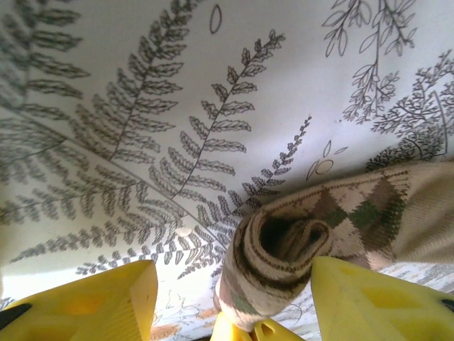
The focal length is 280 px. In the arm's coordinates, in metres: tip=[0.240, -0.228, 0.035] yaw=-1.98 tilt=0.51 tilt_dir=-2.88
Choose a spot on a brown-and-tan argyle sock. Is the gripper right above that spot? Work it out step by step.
Brown-and-tan argyle sock: at (384, 217)
Going straight down, the gripper lands at: (230, 260)
Offset right in the picture ≈ 0.069 m
Offset up in the picture ≈ -0.008 m, after correcting for the viewing angle (in raw pixels, the point is above the landing spot)
Picture right, in the arm's axes = (cos(yaw), sin(yaw)) = (cos(-1.98), sin(-1.98)) = (-0.398, -0.917)
Picture up, in the arm's axes = (-sin(yaw), cos(yaw)) = (0.917, -0.398)
Move = offset right × picture right + offset up × picture up = 0.069 × (-0.398, -0.917) + (-0.008) × (0.917, -0.398) = (-0.035, -0.060) m
Target = tip + move = (0.240, -0.228) + (-0.035, -0.060) = (0.205, -0.288) m
Distance to move = √((-0.035)² + (-0.060)²) = 0.069 m
Lined up (within 0.02 m)? 0.069 ≥ 0.02, so no
